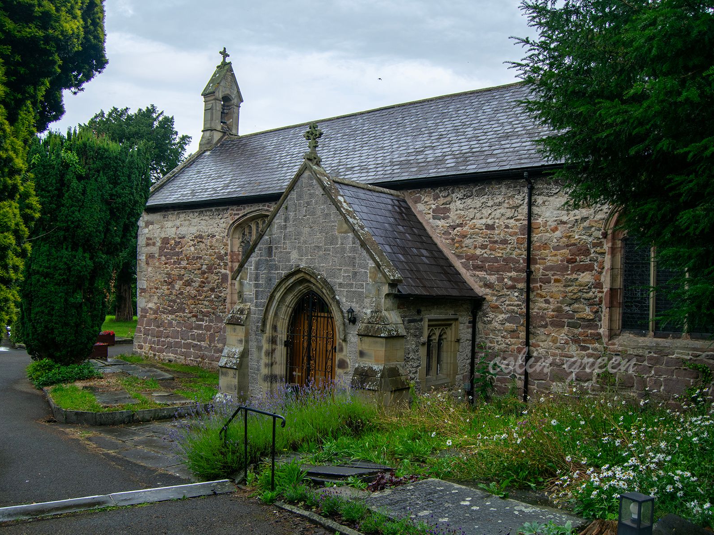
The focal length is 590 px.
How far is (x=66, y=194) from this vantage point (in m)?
15.2

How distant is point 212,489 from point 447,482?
112 inches

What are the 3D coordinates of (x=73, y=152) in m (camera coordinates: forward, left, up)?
(15.61, 7.39, 3.01)

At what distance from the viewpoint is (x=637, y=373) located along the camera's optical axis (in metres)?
10.5

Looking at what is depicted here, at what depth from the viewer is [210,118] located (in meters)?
22.0

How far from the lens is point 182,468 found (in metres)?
8.75

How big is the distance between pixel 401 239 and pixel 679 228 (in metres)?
6.29

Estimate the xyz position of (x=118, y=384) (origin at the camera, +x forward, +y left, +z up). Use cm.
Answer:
(1467, 585, -289)

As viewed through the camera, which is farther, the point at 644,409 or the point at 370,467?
the point at 644,409

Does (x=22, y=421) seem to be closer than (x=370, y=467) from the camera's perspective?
No

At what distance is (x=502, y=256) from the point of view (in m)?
12.3

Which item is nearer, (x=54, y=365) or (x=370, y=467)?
(x=370, y=467)

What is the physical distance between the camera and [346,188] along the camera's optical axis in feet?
38.7

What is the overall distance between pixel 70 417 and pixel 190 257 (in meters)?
7.94

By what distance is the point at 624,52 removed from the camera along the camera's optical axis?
6.68m

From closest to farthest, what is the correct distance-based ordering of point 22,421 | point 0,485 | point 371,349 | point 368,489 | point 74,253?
point 368,489, point 0,485, point 371,349, point 22,421, point 74,253

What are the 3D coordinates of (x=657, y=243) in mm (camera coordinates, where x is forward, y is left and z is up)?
(6441, -3309, 268)

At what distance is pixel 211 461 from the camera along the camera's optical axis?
778 centimetres

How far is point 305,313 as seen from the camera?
1184 cm

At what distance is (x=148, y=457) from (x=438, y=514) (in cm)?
559

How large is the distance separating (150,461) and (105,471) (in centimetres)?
75

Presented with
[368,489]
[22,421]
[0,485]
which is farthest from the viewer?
[22,421]

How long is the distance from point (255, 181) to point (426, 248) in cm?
713
